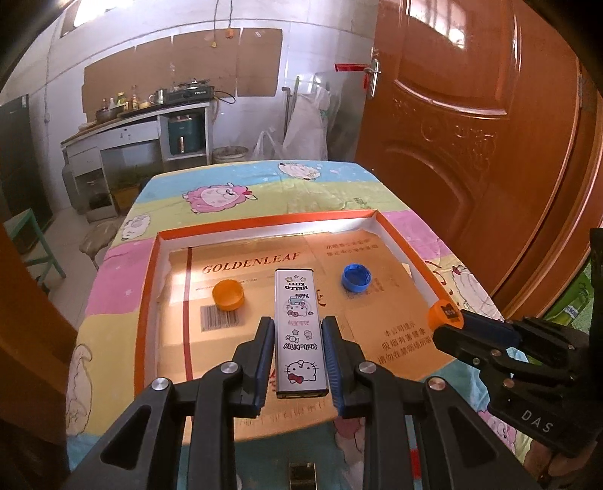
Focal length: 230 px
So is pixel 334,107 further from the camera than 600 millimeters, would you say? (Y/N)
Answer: Y.
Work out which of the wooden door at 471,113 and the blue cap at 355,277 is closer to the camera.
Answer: The blue cap is nearer.
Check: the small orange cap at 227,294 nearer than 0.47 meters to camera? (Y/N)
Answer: Y.
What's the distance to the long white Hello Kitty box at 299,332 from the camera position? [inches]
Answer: Roughly 4.6 inches from the viewpoint.
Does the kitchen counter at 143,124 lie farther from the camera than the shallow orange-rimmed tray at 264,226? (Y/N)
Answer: Y.
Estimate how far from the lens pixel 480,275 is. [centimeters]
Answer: Somewhere near 48.5 centimeters.
